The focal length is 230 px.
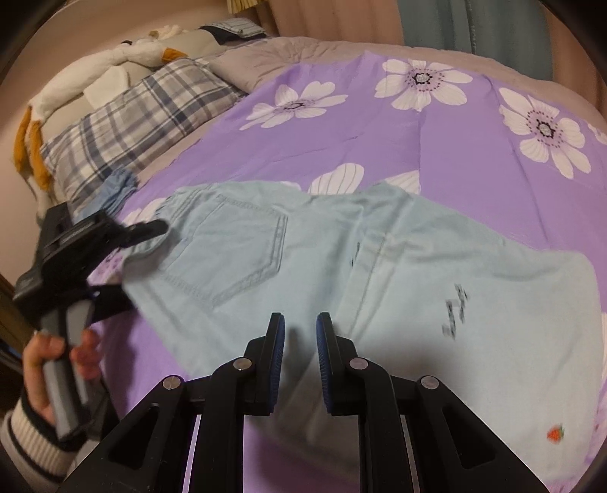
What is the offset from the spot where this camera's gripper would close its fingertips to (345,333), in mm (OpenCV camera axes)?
(25, 8, 11)

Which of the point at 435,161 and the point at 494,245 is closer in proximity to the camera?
the point at 494,245

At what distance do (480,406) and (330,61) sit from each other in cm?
78.4

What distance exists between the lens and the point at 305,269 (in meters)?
0.168

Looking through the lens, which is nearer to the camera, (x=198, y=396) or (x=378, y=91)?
(x=198, y=396)

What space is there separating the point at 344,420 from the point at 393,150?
0.303m

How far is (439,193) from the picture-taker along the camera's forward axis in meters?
0.203

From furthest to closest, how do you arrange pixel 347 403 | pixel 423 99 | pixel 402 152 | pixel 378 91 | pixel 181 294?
pixel 378 91 → pixel 423 99 → pixel 402 152 → pixel 181 294 → pixel 347 403

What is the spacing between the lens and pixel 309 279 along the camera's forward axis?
162mm

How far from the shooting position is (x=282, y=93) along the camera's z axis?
0.523 metres

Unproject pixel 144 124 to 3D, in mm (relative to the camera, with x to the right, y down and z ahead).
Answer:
(-494, -424, 508)

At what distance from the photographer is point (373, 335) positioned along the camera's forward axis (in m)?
0.136

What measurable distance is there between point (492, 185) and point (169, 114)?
82.4cm

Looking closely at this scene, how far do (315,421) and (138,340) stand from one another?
0.184m

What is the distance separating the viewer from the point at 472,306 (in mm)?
126

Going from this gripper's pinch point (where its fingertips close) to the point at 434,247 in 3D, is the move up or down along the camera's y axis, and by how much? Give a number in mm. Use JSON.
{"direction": "up", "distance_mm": 46}

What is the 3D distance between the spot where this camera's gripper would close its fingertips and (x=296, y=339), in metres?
0.014

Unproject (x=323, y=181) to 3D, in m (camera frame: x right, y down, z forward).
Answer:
(0.022, -0.093, 0.260)

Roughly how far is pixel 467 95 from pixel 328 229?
0.454 meters

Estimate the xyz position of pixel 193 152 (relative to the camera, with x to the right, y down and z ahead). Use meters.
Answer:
(-0.257, -0.253, 0.462)

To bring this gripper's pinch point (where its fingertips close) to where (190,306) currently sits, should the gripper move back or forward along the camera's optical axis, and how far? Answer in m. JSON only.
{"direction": "forward", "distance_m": 0.045}

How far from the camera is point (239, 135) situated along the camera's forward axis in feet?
1.452

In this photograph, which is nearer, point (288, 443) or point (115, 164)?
point (288, 443)

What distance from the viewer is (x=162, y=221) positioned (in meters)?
0.211

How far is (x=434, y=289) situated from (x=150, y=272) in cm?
25.6

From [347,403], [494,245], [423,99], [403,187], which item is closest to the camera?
[347,403]

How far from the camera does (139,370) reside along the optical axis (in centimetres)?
15.9
